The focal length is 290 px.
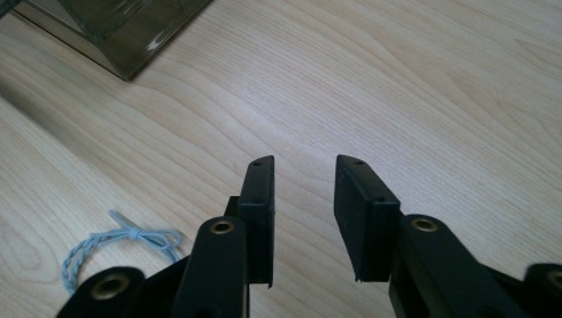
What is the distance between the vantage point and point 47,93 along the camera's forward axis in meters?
0.19

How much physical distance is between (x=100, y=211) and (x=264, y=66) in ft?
0.45

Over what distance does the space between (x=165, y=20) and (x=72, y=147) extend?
101 mm

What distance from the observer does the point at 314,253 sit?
15.5 centimetres

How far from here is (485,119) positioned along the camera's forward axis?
18.5 centimetres

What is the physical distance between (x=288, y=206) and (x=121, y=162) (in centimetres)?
10.5

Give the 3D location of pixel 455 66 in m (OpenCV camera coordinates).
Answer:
(0.122, -0.065, 0.199)

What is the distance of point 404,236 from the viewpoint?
6.8 centimetres

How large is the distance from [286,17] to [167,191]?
0.15 metres

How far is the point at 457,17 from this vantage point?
215mm

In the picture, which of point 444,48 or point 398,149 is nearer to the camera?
point 398,149

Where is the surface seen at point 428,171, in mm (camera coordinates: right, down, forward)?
(89, 7, 171)

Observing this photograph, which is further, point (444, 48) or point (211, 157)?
point (444, 48)

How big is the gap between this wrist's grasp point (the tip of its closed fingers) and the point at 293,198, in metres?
0.06

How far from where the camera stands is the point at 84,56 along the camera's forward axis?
20.4cm

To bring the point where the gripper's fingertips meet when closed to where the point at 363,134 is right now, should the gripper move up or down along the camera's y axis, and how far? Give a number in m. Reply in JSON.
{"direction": "up", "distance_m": 0.024}

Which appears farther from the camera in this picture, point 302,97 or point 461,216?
point 302,97

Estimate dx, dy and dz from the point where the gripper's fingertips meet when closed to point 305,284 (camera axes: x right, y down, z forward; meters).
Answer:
(0.004, 0.056, 0.037)

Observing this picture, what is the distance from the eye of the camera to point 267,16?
21.6 centimetres

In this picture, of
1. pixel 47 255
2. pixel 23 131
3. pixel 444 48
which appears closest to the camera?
pixel 47 255

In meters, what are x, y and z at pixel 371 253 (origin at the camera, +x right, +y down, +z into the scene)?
(0.024, 0.025, 0.076)

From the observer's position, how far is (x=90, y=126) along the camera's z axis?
183mm

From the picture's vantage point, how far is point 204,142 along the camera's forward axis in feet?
0.59

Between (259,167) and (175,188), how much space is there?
91mm

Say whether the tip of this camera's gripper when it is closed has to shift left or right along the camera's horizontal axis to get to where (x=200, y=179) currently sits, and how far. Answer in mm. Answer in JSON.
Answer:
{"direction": "left", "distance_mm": 56}

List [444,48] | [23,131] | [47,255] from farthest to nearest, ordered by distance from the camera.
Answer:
1. [444,48]
2. [23,131]
3. [47,255]

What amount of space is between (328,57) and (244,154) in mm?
92
